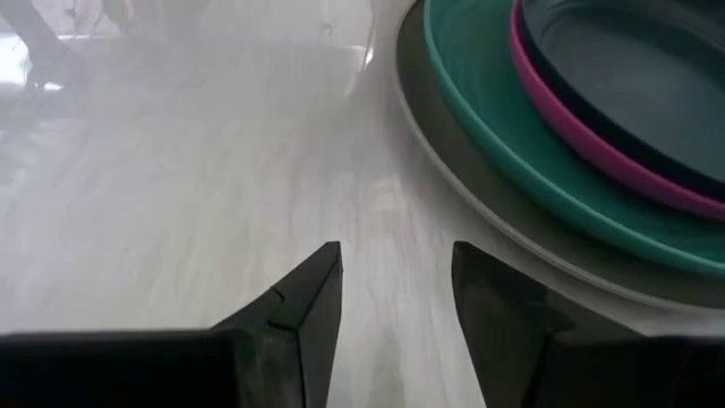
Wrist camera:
Does the gap between the lens and the surface at (542,163) exceed 0.091 meters?
A) Yes
B) No
A

Tell me the distance between the surface at (588,213) and the surface at (537,151).
A) 0.084 meters
B) 0.138 meters
C) 0.227 meters
D) 0.051 meters
D

Give me the range from the camera to the surface at (537,151).
A) 0.406 meters
B) 0.189 meters
B

Which of the surface at (571,328) and the surface at (670,194) is at the front, depth-wise?
A) the surface at (670,194)
B) the surface at (571,328)
B

Please tell me the depth of the surface at (588,213) as seen from the camera.
A) 0.148 meters
B) 0.069 meters
A

